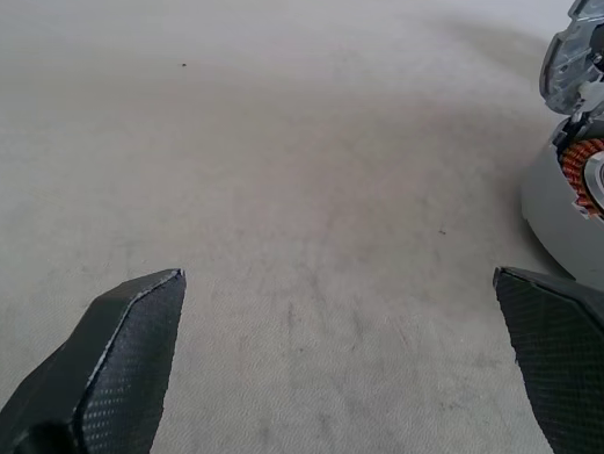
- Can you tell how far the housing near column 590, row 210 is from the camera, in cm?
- 13.8 cm
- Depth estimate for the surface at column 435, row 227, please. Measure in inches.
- 6.1 in
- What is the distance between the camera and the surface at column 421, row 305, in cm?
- 13.2 cm
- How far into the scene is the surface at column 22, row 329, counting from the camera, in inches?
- 4.3 in
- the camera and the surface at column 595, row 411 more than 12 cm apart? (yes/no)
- No
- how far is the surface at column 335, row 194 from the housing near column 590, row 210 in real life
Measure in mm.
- 78 mm
